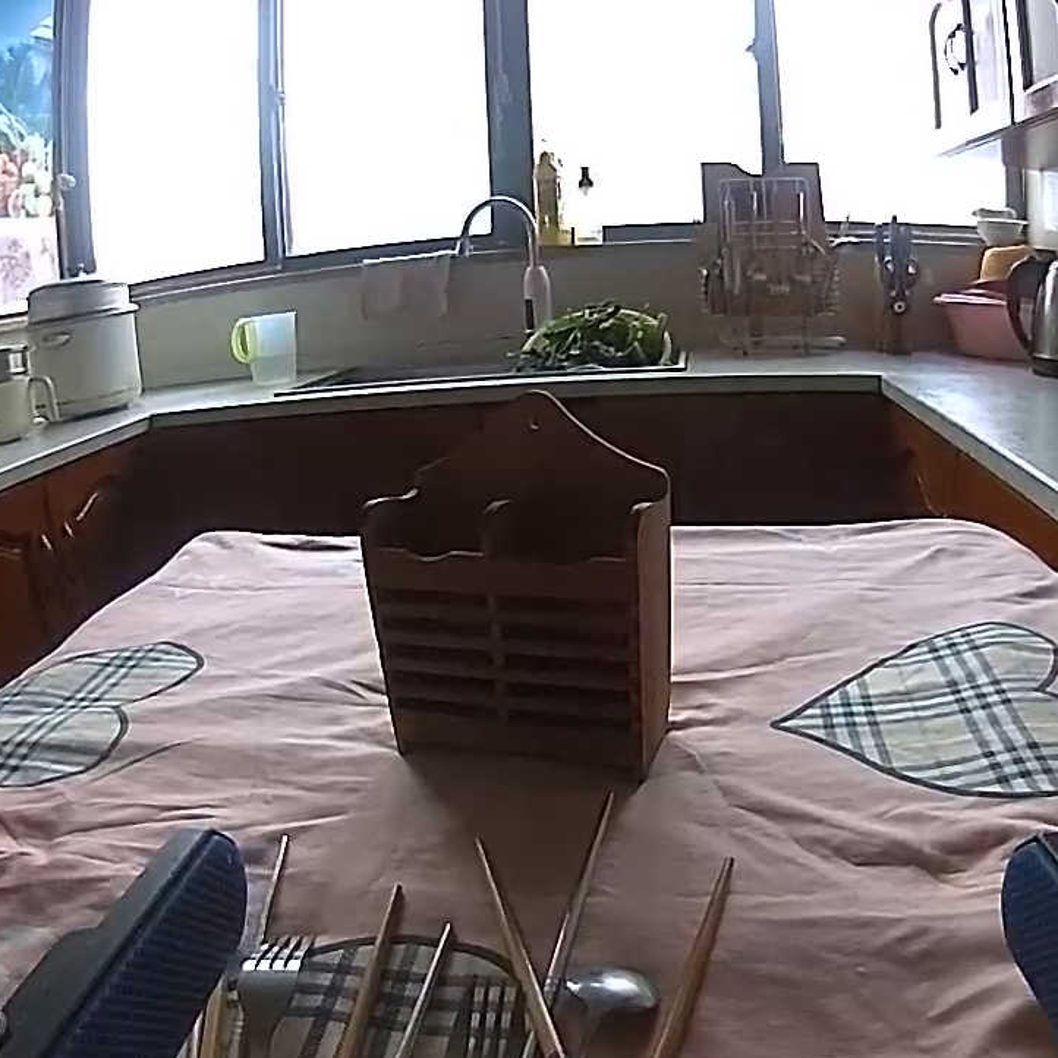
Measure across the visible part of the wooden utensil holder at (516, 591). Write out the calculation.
Actual span: about 19.7 cm
Edges: (513, 762), (516, 391)
Span in the image = sqrt((516 - 513)^2 + (762 - 391)^2) = 371 px
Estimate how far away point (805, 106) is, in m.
2.058
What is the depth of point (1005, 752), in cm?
43.3
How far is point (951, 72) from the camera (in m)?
1.682
